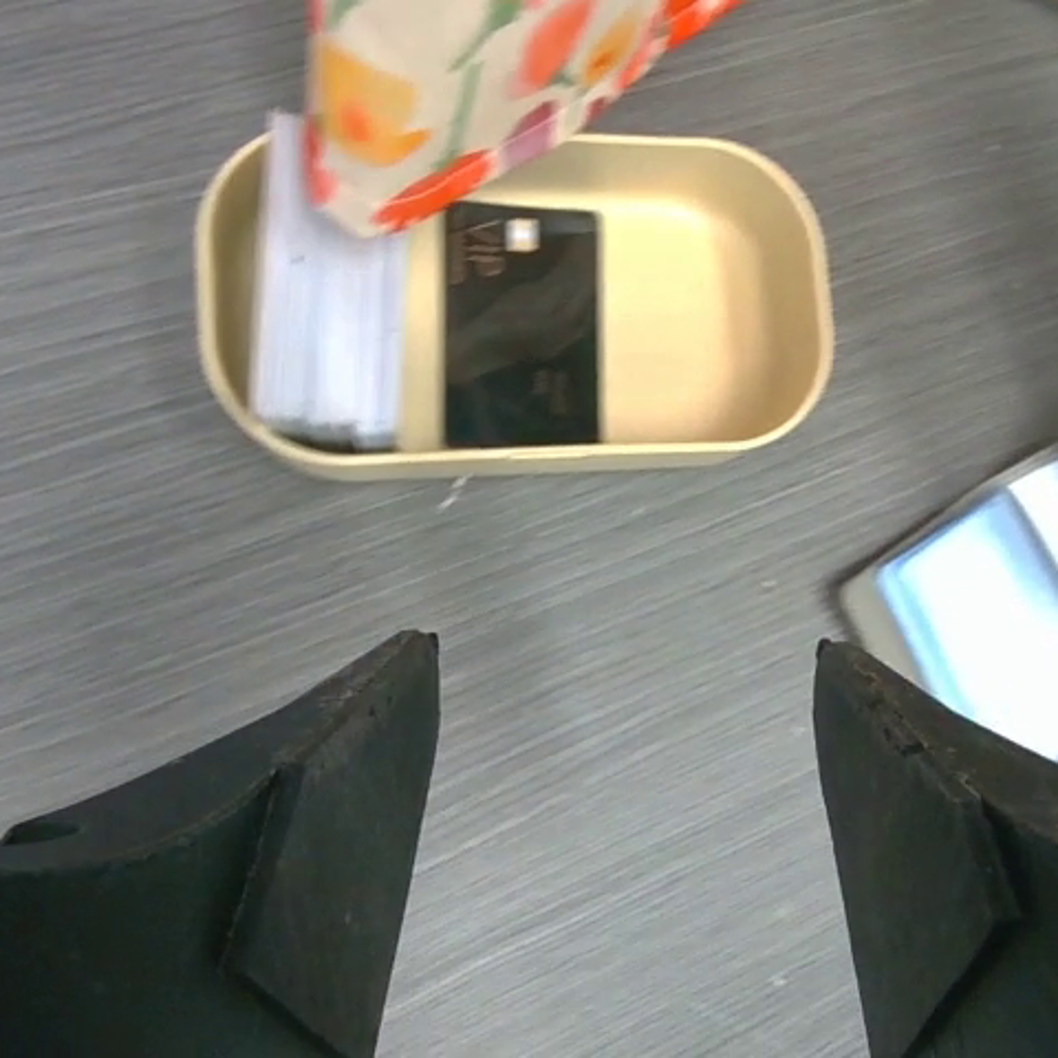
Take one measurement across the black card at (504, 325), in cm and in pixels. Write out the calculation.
Physical size ≈ 5.1 cm
Opposite edges: (446, 325), (598, 325)
Size in pixels = 598 − 446 = 152 px
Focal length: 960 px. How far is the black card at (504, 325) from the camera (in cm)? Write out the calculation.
Depth = focal length × physical size ÷ size in pixels = 960 × 5.1 ÷ 152 = 32.2 cm
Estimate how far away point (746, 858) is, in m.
0.329
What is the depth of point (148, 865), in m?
0.060
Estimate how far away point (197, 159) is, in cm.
30.6
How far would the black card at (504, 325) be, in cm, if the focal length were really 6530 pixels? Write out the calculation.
Depth = focal length × physical size ÷ size in pixels = 6530 × 5.1 ÷ 152 = 219.1 cm
